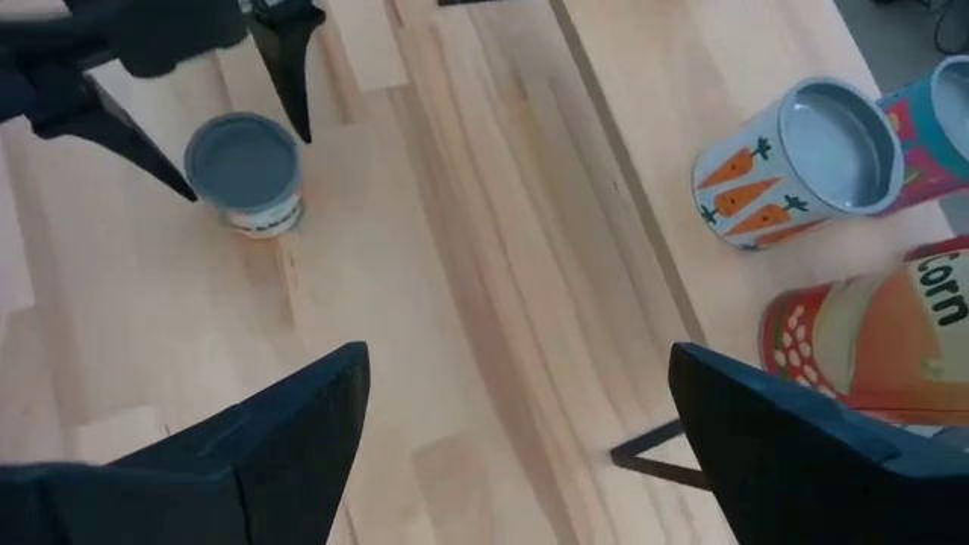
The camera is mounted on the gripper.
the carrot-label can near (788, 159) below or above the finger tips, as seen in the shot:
above
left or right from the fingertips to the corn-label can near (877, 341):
right
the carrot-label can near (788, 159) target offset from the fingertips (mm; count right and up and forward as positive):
+115, +30, +108
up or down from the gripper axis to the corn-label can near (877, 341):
down
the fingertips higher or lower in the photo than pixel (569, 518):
higher
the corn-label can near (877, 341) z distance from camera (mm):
188
